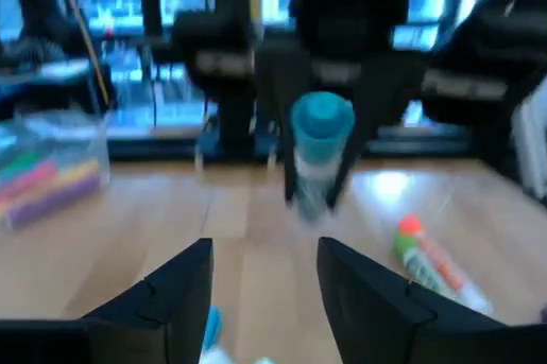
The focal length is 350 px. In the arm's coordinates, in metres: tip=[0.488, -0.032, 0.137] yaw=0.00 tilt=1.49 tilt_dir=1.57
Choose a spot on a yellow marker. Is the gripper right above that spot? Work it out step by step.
Yellow marker: at (83, 170)
Where the gripper would land: below the image
Error right in the image ≈ -0.212 m
Error up in the image ≈ 0.323 m
Image right, in the arm's axes = (cos(yaw), sin(yaw)) = (cos(0.00), sin(0.00)) = (1.000, 0.000)
Image up, in the arm's axes = (-sin(yaw), cos(yaw)) = (0.000, 1.000)
Move = error right × image right + error up × image up = -0.212 × (1.000, 0.000) + 0.323 × (0.000, 1.000) = (-0.212, 0.323) m
Goal = tip + move = (0.488, -0.032) + (-0.212, 0.323) = (0.276, 0.291) m
Distance to move = √((-0.212)² + 0.323²) = 0.386 m
Lined up (within 0.02 m)? 0.386 ≥ 0.02, so no
